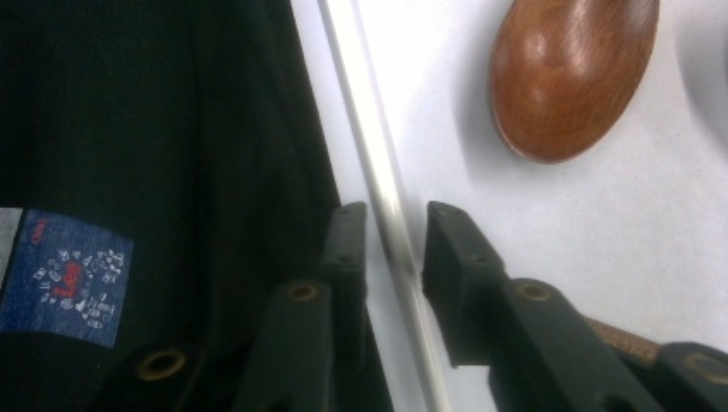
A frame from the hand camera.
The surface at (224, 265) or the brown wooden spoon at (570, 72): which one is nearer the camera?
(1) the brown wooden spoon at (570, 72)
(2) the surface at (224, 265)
(1)
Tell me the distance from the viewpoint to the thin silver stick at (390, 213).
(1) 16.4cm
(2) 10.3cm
(2)
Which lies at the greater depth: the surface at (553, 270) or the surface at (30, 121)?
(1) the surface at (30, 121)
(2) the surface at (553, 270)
(1)
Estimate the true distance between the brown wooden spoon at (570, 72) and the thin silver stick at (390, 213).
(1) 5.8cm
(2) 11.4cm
(1)
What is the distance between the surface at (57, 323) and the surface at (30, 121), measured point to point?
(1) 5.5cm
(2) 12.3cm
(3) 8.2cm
(3)
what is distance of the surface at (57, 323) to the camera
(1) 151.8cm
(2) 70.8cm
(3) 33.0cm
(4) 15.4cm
(4)
